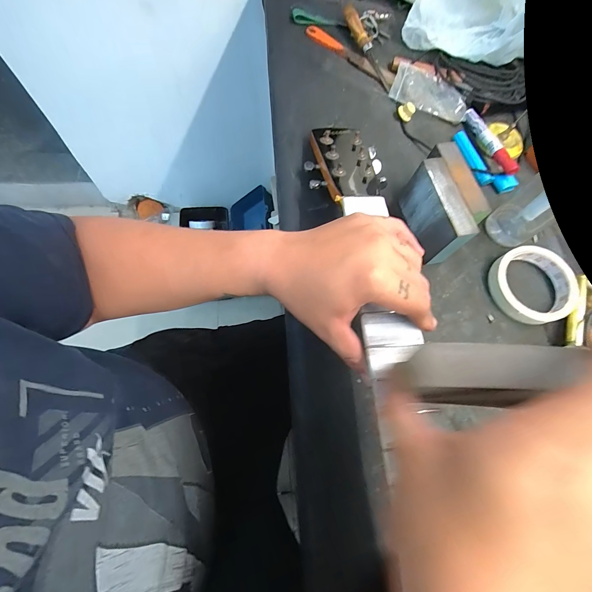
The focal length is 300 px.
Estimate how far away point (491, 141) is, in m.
0.41
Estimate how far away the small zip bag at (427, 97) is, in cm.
45.3
